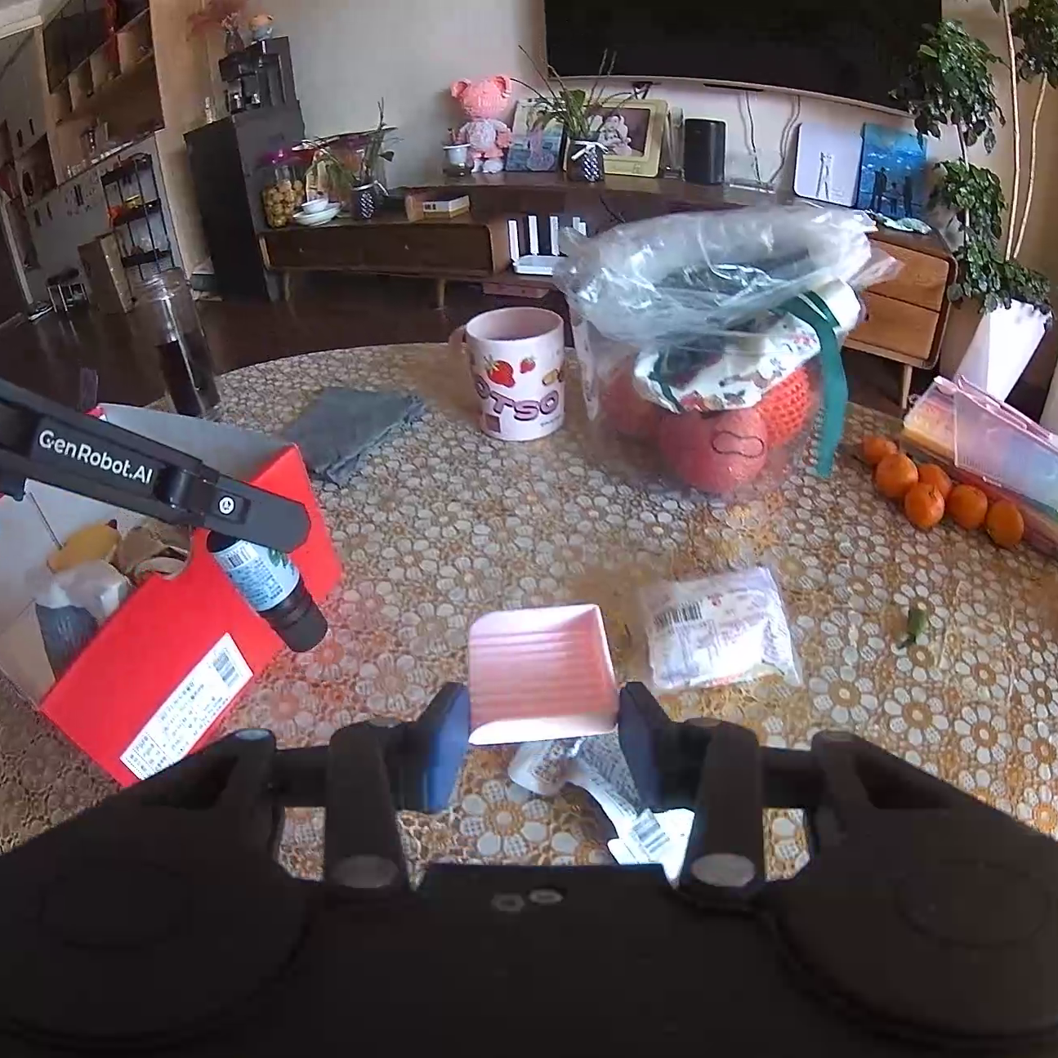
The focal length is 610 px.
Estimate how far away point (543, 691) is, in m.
0.15
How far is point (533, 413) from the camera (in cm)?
49.9
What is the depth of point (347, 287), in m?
2.34
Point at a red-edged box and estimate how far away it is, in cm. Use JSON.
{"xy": [149, 690], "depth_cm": 26.2}
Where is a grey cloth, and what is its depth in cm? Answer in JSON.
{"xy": [344, 421], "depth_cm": 54.2}
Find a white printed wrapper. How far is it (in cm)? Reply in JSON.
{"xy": [712, 631], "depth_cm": 30.8}
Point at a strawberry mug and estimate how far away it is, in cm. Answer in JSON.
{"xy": [511, 348], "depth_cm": 45.7}
